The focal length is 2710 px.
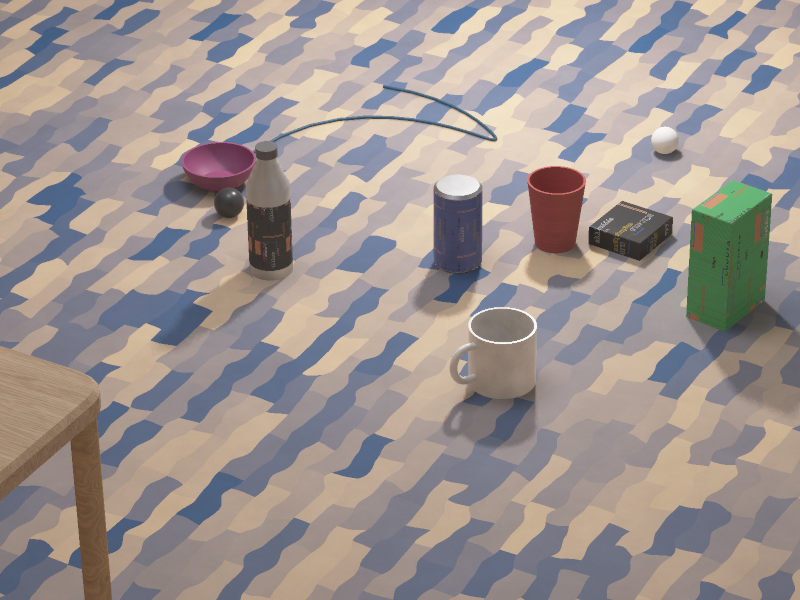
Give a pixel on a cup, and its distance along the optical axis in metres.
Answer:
(556, 207), 3.684 metres

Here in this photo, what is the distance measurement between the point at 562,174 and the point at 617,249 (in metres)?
0.128

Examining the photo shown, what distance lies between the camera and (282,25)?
4.348 meters

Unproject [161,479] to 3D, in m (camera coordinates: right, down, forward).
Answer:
(-0.289, 0.218, 3.288)

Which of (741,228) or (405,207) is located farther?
(405,207)

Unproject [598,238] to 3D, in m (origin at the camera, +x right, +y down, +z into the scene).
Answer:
(0.274, -0.085, 3.738)

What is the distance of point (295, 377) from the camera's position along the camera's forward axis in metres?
3.476

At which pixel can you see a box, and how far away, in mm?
(630,230), 3728 mm

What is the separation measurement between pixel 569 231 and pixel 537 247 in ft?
0.184

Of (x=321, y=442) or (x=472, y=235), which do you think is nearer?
(x=321, y=442)

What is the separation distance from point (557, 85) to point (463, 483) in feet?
3.464

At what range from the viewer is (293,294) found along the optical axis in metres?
3.649

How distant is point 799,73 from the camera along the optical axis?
4.186 m

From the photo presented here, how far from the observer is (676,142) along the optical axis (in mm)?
3953

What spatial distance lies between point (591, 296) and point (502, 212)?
0.254m

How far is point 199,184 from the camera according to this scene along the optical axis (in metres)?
3.867

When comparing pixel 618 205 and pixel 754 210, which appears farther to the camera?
pixel 618 205

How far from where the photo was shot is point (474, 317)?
11.283 feet

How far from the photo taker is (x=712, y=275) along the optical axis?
353.0 cm
